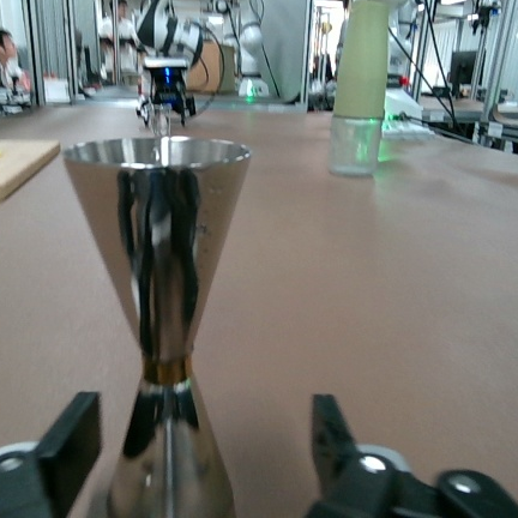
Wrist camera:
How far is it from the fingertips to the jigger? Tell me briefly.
About 95 mm.

